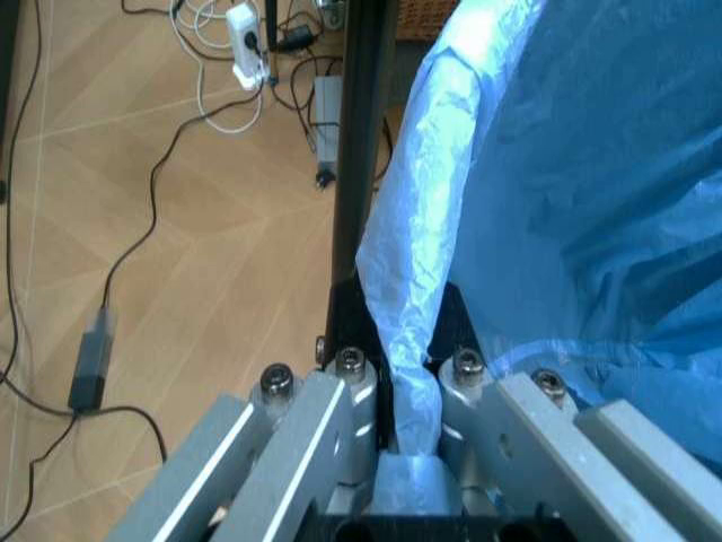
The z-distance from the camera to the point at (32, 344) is 83.3 cm.
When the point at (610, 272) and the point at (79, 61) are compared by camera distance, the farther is the point at (79, 61).
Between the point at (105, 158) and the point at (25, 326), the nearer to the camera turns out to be the point at (25, 326).
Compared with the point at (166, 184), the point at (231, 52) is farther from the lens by 19.9 cm.
